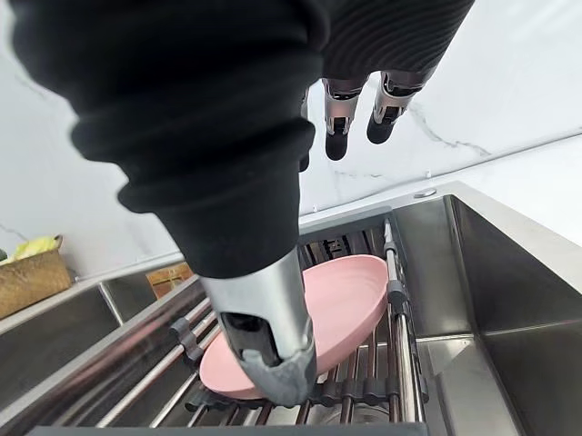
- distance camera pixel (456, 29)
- Looks like 8.1 centimetres.
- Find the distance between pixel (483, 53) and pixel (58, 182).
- roughly 86.7 centimetres
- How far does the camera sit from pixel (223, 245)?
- That's 6.1 centimetres.
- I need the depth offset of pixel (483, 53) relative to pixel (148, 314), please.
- Around 12.5 centimetres, I think.
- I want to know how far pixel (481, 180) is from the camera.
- It's 41.8 centimetres away.
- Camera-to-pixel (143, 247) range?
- It's roughly 66.5 centimetres from the lens.
